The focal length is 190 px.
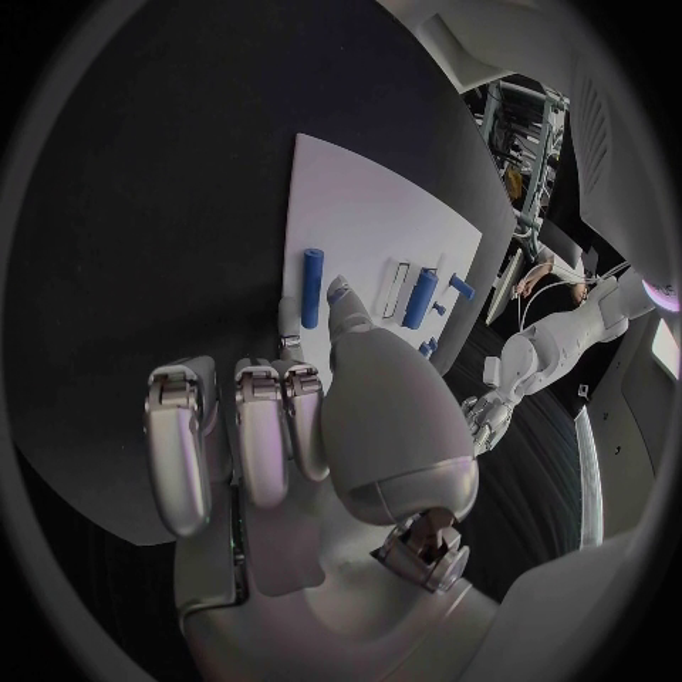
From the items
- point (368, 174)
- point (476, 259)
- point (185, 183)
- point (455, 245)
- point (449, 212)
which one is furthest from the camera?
point (476, 259)

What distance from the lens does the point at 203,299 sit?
109mm

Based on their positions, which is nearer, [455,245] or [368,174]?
[368,174]

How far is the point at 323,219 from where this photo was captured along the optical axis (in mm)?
129

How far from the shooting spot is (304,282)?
0.134 metres

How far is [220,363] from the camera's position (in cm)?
13.9

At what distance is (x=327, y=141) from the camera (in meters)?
0.102

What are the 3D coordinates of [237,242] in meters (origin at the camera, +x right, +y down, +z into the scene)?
(-0.063, -0.050, 0.106)

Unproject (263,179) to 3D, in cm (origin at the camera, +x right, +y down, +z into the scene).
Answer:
(-4.4, -7.9, 9.5)

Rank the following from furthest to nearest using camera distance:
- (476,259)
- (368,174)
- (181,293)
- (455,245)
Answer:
(476,259) → (455,245) → (368,174) → (181,293)

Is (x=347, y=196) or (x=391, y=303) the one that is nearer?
(x=347, y=196)

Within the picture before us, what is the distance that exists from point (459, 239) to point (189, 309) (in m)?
0.351

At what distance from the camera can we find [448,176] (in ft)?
0.582

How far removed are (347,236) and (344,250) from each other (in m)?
0.010

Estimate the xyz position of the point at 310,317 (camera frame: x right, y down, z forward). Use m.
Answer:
(-0.021, -0.015, 0.150)

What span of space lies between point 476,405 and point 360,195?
43.7 centimetres

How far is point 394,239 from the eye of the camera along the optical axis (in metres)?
0.178

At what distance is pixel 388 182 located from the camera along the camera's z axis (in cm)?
14.2

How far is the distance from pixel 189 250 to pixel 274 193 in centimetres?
6.0

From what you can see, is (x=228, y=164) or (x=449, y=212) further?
(x=449, y=212)

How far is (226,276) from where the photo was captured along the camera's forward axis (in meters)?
0.112

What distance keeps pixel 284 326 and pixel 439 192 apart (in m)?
0.215
